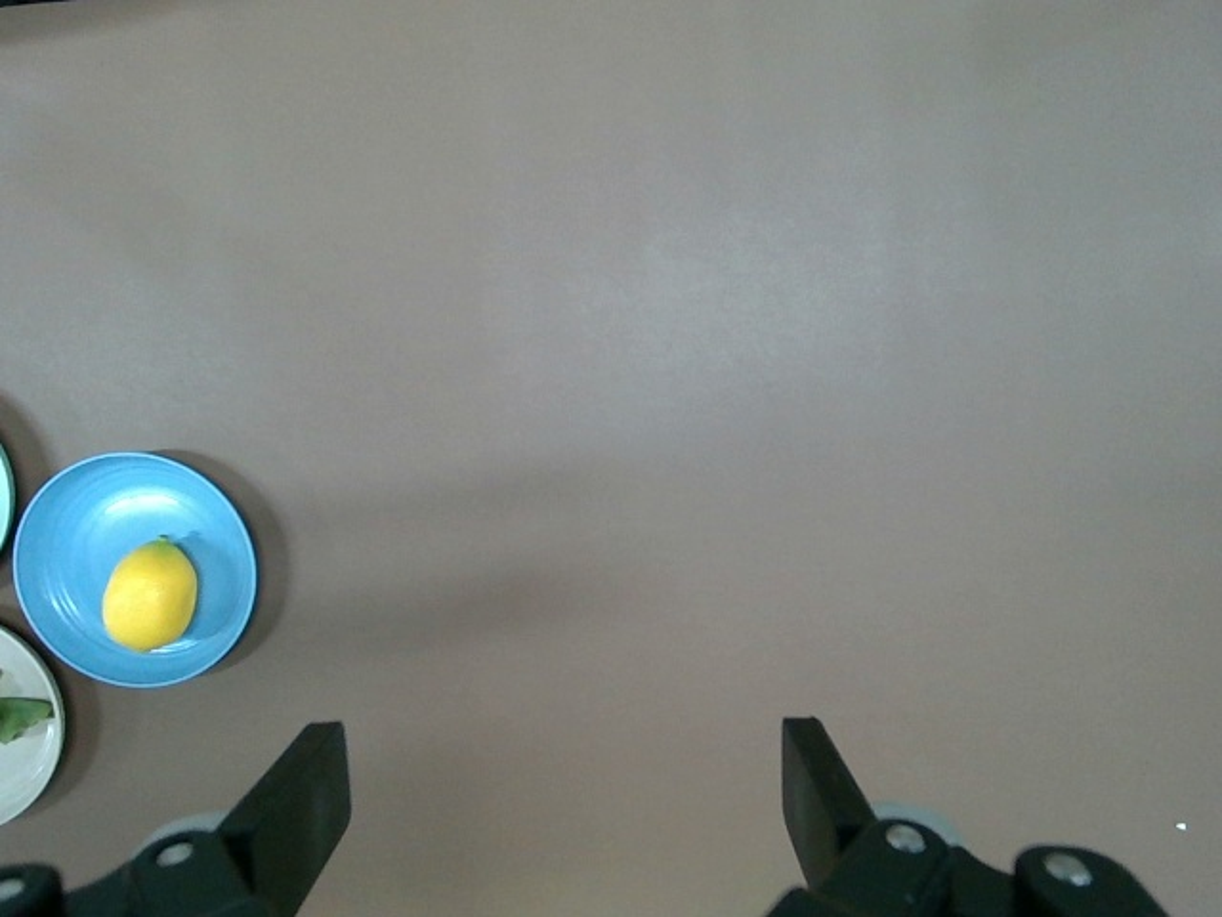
Input: What would you say the width of the blue plate located at x=77, y=518 is? Measure in m. Tell me briefly.
Output: The span of the blue plate located at x=77, y=518 from edge to edge is 0.200m.
Input: Distance of the blue plate located at x=77, y=518 from the lens? Measure in m. Tell me briefly.
Output: Looking through the camera, the blue plate located at x=77, y=518 is about 0.620m away.
Input: Where along the depth axis is the lemon located at x=151, y=595, counting from the camera? Measure in m. Tell me briefly.
Output: The lemon located at x=151, y=595 appears at a camera distance of 0.576m.
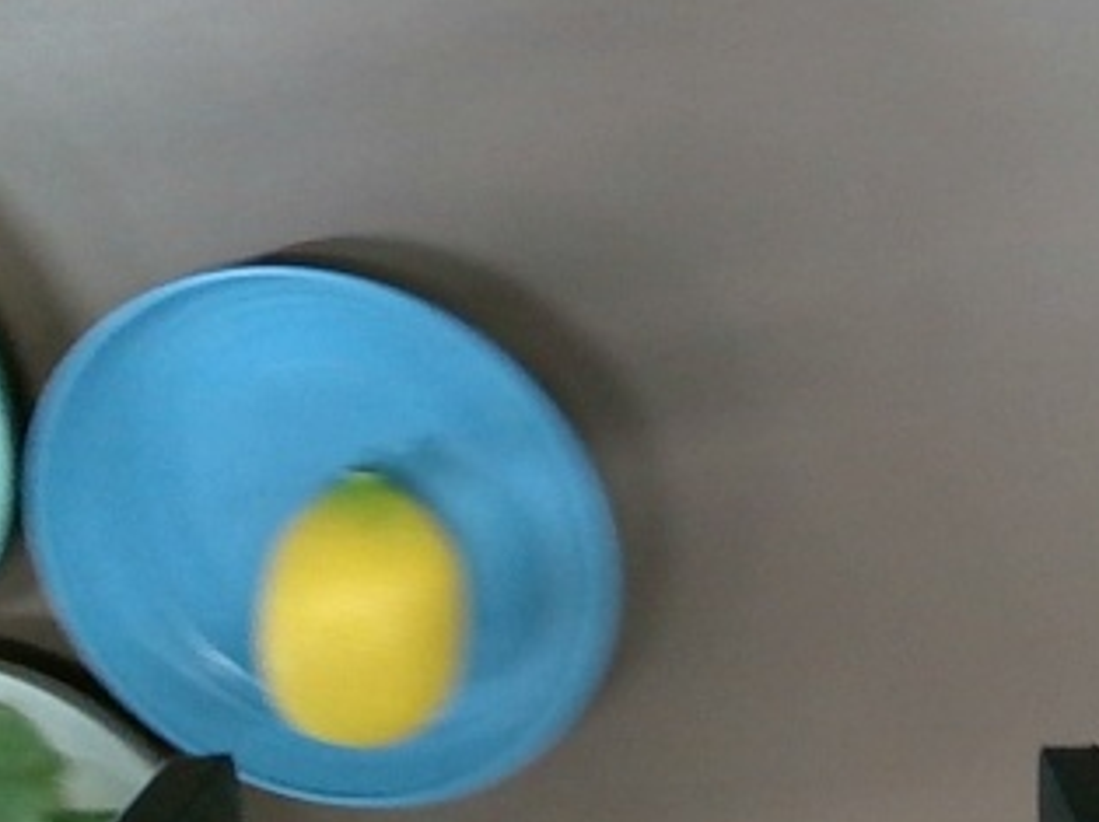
Input: What would you say the width of the lemon located at x=365, y=613 is? Measure in m. Tell me briefly.
Output: The span of the lemon located at x=365, y=613 from edge to edge is 0.065m.
Input: Distance of the lemon located at x=365, y=613 from the lens? Measure in m. Tell me briefly.
Output: Looking through the camera, the lemon located at x=365, y=613 is about 0.417m away.
Input: Where along the depth axis is the blue plate located at x=152, y=466, counting from the camera? Measure in m. Tell me briefly.
Output: The blue plate located at x=152, y=466 appears at a camera distance of 0.467m.
